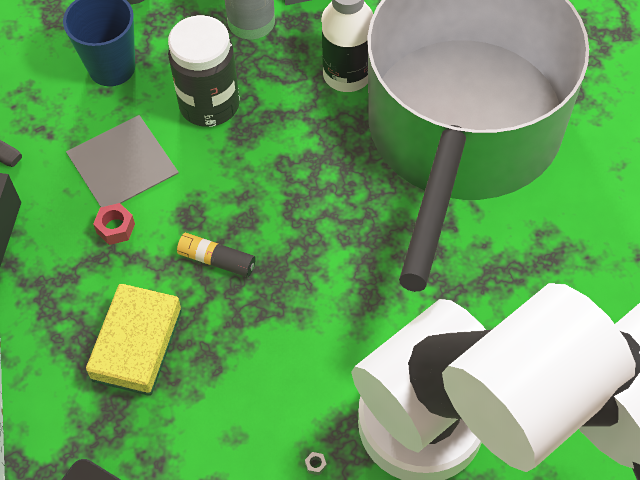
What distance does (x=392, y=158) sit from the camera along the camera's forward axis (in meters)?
1.097

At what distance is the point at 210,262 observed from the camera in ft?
3.446

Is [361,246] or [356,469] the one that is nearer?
[356,469]

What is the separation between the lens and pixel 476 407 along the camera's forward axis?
2.348ft

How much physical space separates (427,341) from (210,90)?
0.368m

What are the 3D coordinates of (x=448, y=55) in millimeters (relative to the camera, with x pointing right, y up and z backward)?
(131, 188, -1175)

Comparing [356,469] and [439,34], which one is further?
[439,34]

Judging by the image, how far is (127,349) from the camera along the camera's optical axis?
993mm

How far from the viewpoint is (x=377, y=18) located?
1.067 m

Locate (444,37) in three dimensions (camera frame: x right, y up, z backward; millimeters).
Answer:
(128, 207, -1179)

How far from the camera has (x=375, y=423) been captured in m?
0.948

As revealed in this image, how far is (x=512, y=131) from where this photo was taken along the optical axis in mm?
996

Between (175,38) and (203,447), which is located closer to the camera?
(203,447)

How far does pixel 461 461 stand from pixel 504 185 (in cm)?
27.9

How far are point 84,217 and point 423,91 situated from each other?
0.357 metres

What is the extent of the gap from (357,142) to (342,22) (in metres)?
0.120

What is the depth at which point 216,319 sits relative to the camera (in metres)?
1.036
